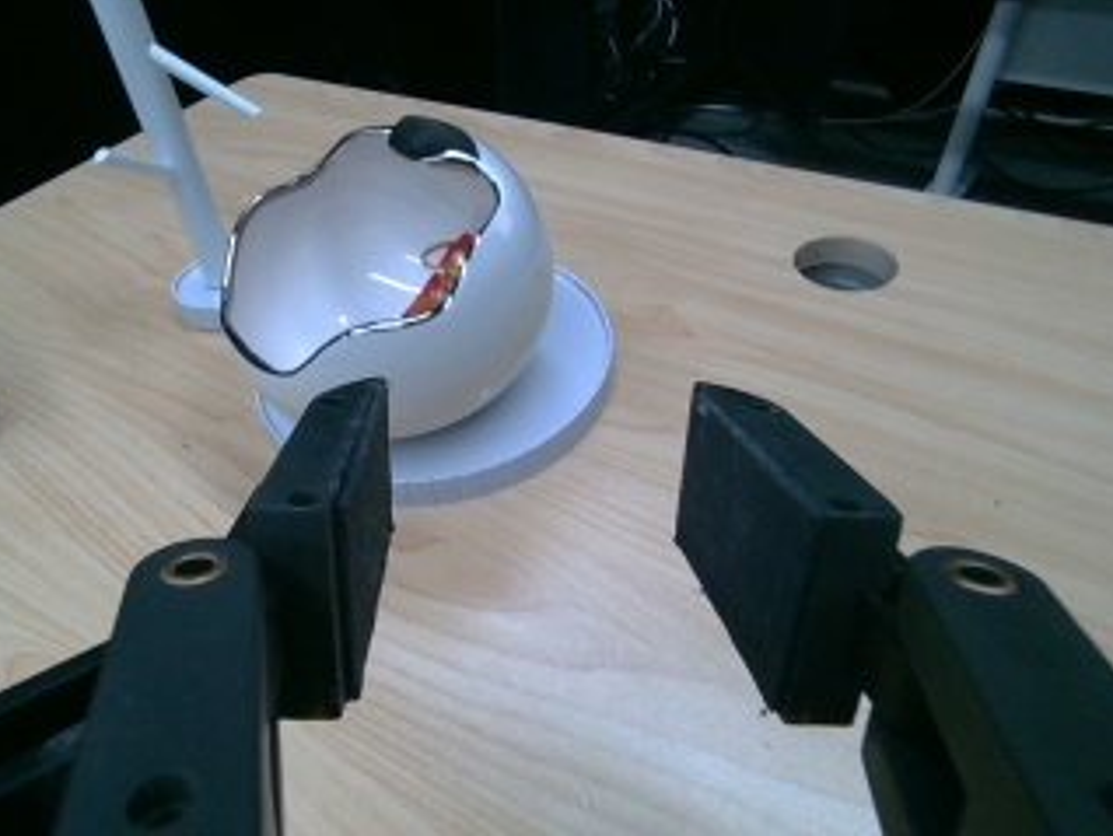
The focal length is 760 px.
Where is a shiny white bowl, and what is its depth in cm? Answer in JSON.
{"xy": [344, 239], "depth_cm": 35.0}
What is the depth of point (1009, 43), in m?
1.267
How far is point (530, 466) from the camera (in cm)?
31.0
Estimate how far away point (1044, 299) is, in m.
0.353
